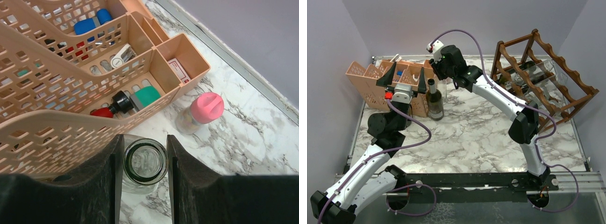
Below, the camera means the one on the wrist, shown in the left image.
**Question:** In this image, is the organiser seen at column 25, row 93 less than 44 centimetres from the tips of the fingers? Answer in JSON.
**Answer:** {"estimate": true}

